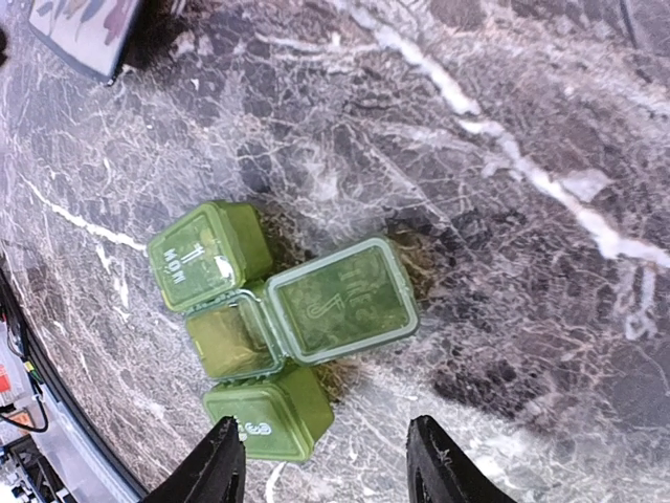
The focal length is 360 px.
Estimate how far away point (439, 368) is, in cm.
10.3
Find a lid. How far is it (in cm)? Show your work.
Position in the image: (345, 303)
Edges: (326, 256), (360, 350)
Size in pixels = √((360 - 326)² + (350 - 256)²) = 100 px
Actual size ≈ 2.7 cm
Distance = focal length · actual size / size in pixels = 360 · 2.7 / 100 = 9.7 cm
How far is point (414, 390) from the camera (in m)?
0.109
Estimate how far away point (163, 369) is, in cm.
17.5
